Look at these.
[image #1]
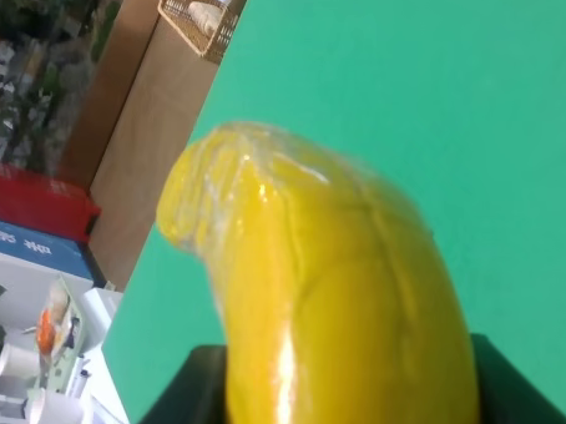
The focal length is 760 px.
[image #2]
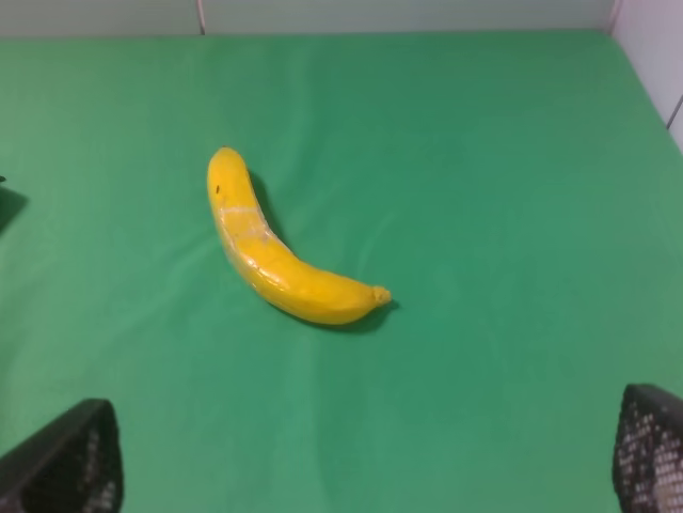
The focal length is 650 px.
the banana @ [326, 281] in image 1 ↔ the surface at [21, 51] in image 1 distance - 166.3 in.
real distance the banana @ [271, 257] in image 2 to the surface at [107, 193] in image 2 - 6.5 in.
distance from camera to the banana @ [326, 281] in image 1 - 3.6 in.
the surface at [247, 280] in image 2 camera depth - 17.4 in.
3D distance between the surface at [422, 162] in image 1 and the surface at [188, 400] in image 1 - 13.1 in.
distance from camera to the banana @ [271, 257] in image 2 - 17.0 in.
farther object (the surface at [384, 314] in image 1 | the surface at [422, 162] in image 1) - The surface at [422, 162] in image 1.
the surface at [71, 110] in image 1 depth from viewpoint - 155.8 in.
